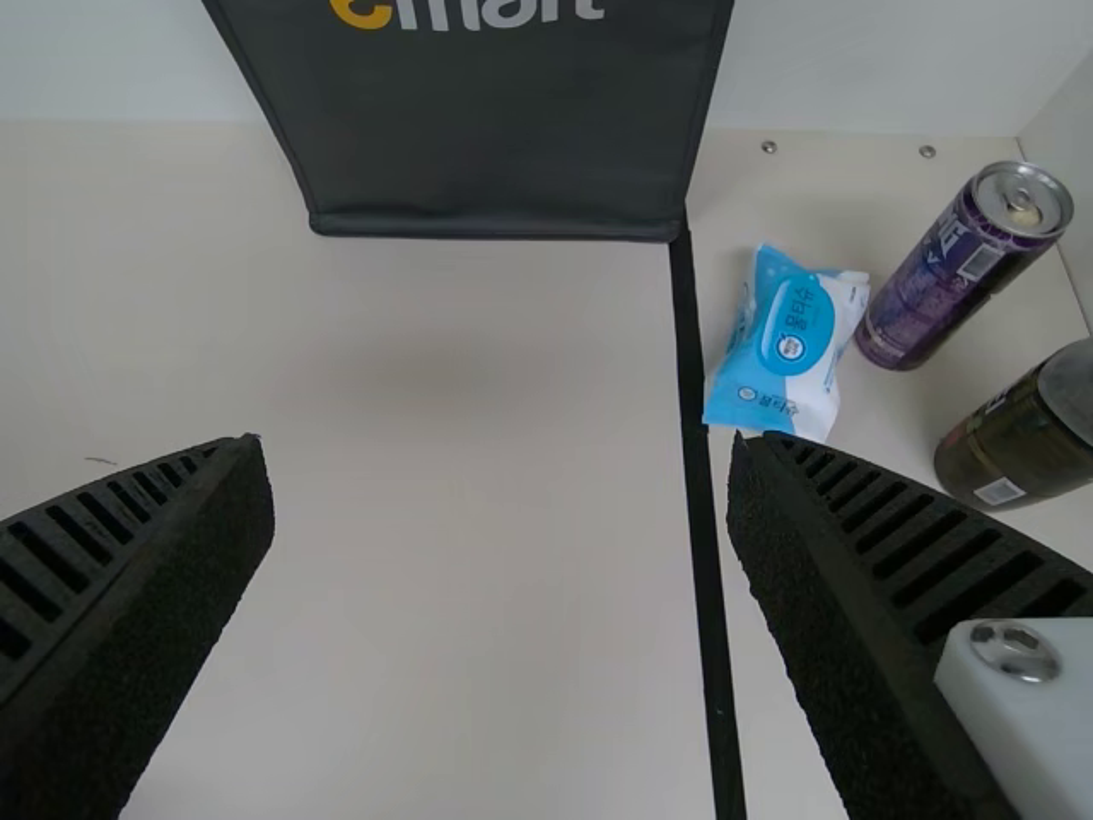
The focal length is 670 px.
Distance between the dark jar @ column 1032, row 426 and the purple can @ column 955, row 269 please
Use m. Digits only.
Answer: 0.101
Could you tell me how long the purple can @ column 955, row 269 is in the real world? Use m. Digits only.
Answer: 0.158
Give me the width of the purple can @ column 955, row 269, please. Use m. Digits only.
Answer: 0.053
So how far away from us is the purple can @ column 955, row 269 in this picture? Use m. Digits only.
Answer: 0.398
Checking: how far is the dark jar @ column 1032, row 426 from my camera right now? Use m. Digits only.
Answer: 0.375
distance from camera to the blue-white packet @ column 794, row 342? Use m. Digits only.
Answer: 0.442
